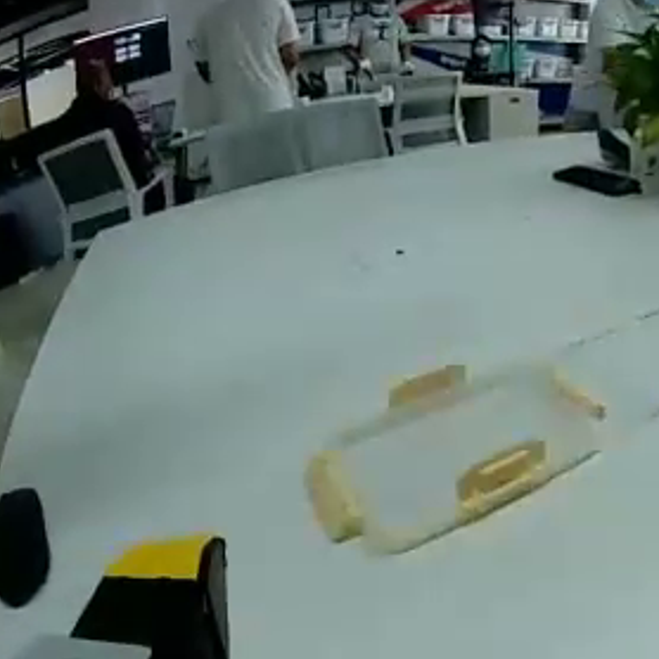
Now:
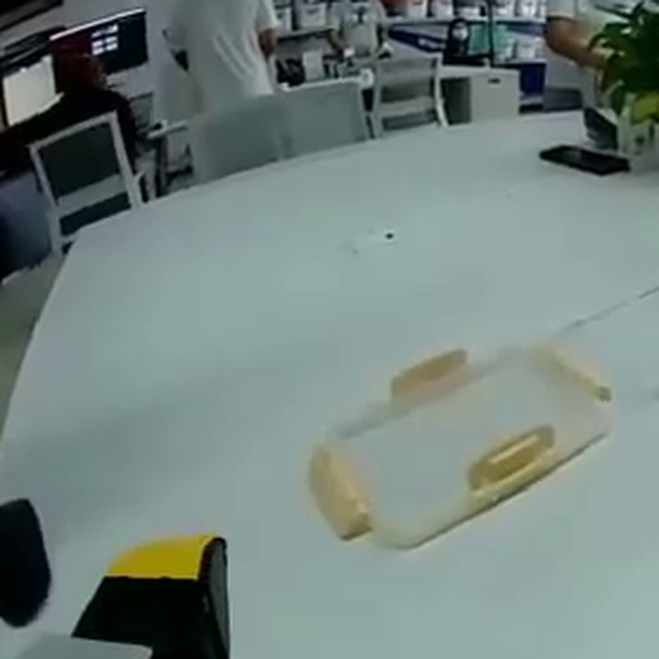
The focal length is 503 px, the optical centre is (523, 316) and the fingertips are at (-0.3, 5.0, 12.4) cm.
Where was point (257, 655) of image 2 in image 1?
[256, 652]
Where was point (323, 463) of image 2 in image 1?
[320, 469]
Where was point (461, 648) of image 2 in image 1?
[444, 651]
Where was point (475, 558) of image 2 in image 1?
[467, 565]
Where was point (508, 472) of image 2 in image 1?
[499, 484]
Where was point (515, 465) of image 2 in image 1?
[506, 477]
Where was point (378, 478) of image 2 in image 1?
[372, 485]
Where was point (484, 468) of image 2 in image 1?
[475, 478]
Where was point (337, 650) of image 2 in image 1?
[325, 649]
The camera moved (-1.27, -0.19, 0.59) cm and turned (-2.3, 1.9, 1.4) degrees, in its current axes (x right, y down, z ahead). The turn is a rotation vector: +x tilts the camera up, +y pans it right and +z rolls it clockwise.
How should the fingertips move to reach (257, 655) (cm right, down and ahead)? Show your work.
In image 1: (256, 652)
Lens distortion: too large to triangulate
Depth ≈ 18.2 cm
Right of the camera ≈ -13.3 cm
Down from the camera ≈ 16.9 cm
From the fingertips = (right, down, depth) − fingertips = (-13.3, 16.9, 18.2) − (-0.3, 5.0, 12.4) = (-13.0, 11.9, 5.8) cm
Between the fingers? no
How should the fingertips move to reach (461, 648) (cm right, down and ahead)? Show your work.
In image 1: (444, 651)
Lens distortion: too large to triangulate
Depth ≈ 20.0 cm
Right of the camera ≈ -3.0 cm
Down from the camera ≈ 15.8 cm
From the fingertips = (right, down, depth) − fingertips = (-3.0, 15.8, 20.0) − (-0.3, 5.0, 12.4) = (-2.7, 10.8, 7.6) cm
Between the fingers? no
